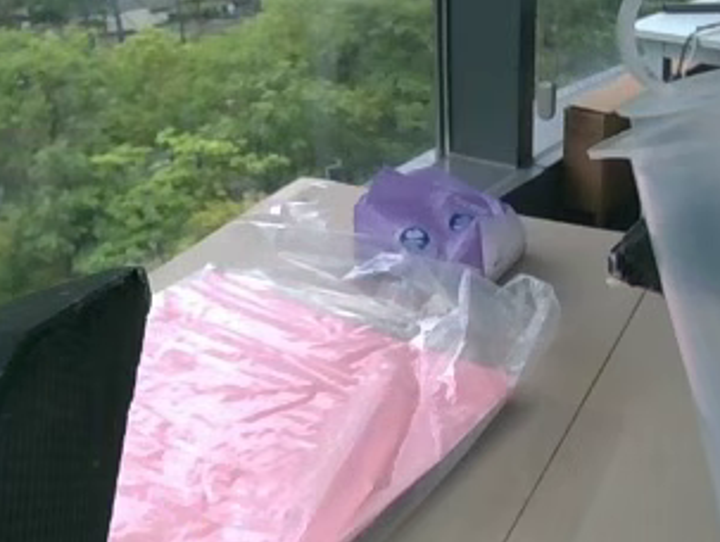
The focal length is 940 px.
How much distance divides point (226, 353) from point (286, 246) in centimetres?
13.6

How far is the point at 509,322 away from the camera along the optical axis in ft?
2.060

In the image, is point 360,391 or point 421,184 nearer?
point 360,391

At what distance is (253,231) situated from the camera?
737mm

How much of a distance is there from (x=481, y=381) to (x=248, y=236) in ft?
0.788

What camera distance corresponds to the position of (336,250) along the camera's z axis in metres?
0.700

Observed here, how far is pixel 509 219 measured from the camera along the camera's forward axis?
74.9 centimetres

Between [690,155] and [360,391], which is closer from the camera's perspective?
[690,155]

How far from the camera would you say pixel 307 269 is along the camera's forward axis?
691 mm

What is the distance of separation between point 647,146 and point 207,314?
47.6 cm

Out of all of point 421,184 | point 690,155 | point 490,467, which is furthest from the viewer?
point 421,184

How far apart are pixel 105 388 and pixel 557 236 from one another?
751mm

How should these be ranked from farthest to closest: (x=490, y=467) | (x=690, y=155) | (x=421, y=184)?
(x=421, y=184), (x=490, y=467), (x=690, y=155)

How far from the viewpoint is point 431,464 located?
0.522 metres

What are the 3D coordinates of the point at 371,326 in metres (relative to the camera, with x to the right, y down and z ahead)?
(0.006, 0.037, 0.632)

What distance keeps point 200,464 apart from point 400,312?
0.611 feet

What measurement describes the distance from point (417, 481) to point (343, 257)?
0.208 metres

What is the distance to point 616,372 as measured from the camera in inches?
24.67

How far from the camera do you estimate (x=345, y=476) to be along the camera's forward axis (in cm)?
50.3

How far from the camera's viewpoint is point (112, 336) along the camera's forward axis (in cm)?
9.1

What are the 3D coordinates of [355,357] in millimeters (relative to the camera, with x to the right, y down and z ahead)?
(-4, 55, 601)

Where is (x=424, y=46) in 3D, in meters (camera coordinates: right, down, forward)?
(0.100, -0.364, 1.524)

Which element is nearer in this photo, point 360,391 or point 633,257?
point 633,257
